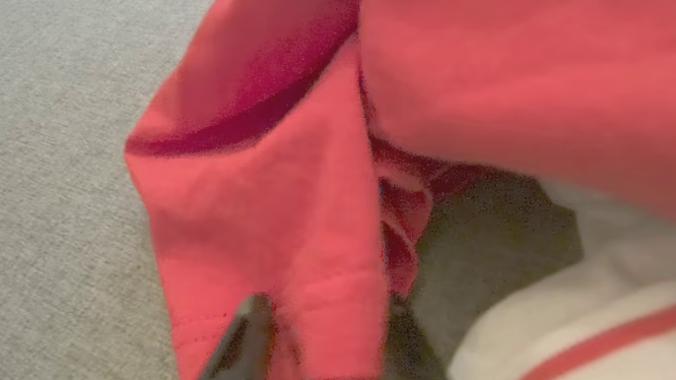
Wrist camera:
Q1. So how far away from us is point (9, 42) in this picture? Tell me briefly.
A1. It's roughly 24.7 centimetres from the lens.

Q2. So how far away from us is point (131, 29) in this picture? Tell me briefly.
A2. It's roughly 22.6 centimetres from the lens.

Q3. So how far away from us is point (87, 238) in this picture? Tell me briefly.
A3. It's roughly 14.4 centimetres from the lens.

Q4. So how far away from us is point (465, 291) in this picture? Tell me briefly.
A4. It's roughly 10.4 centimetres from the lens.

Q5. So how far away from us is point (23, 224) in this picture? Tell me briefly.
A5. It's roughly 15.4 centimetres from the lens.

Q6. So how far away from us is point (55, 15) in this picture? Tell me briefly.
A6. It's roughly 25.7 centimetres from the lens.

